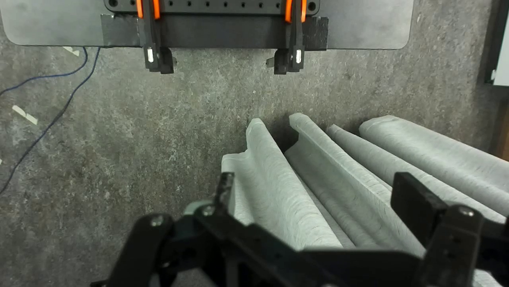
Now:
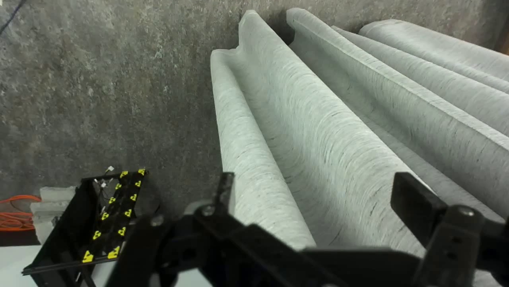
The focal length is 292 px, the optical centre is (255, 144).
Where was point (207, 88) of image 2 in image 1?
hidden
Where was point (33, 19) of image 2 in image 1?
[62, 134]
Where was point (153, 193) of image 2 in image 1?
out of view
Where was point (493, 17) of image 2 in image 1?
[485, 106]
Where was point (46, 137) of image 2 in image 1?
[61, 241]
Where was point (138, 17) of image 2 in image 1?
[155, 127]
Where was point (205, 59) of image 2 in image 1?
[216, 159]
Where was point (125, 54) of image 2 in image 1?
[142, 159]
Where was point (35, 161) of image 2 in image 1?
[47, 265]
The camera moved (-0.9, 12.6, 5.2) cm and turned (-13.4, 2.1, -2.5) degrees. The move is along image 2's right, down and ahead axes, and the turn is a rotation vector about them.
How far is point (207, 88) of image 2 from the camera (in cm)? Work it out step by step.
Same point in image 1: hidden, so can't triangulate
Depth ≈ 145.2 cm
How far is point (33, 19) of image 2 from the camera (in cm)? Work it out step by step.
Same point in image 1: (62, 134)
Lens distortion: small
Corrected for the turn = (62, 134) rotated by (13.4, -2.1, 2.5) degrees = (40, 53)
Shift in y = 53 − 19 = 34 px
Pixels from centre = 53 − 144 = -91 px
Depth = (focal length × move down − pixels from centre × move ahead) ÷ shift = (292 × 12.6 − (-91) × 5.2) ÷ 34 = (3679.2 − (-473.2)) ÷ 34 = 4152.4 ÷ 34 = 122.1 cm
